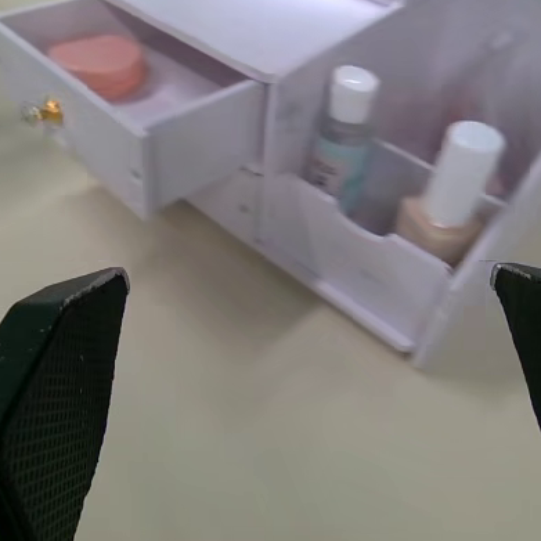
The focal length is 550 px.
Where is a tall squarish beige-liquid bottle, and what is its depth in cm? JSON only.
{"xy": [437, 219], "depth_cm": 25.3}
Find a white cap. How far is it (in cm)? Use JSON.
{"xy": [472, 152], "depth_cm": 22.9}
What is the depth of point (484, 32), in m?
0.361
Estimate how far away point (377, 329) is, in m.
0.286
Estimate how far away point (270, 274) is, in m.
0.324
